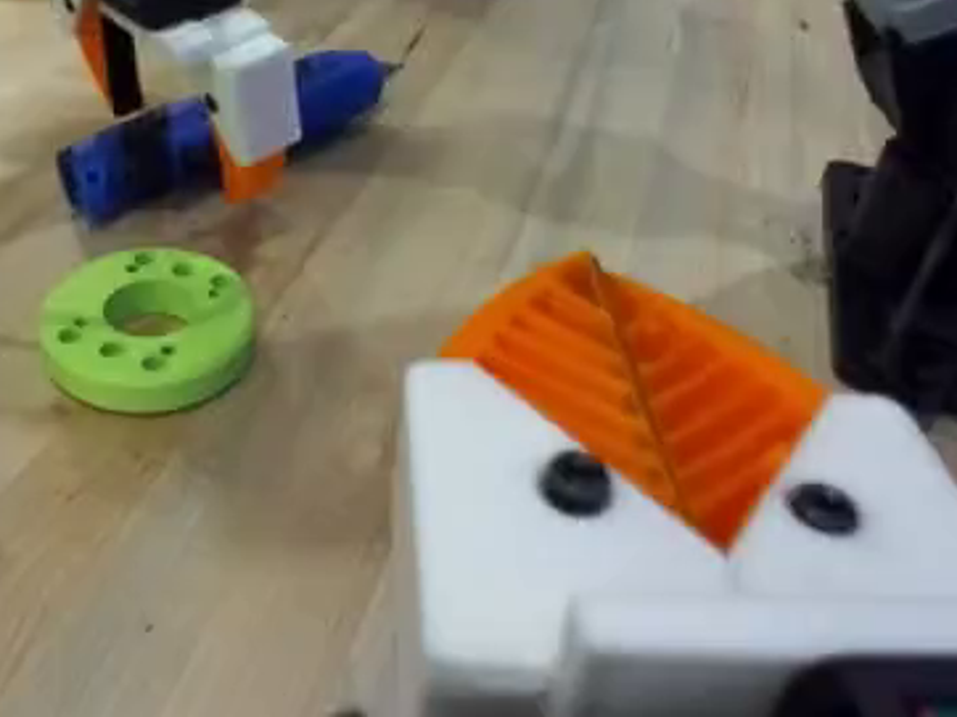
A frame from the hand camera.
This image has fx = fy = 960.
Input: Need depth of the green disc located at (146, 329) from the camera. Use centimetres. Return JSON.
Output: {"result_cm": 41.6}
Input: 3.7 cm of clearance, enough for the green disc located at (146, 329)? Return JSON.
Output: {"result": false}
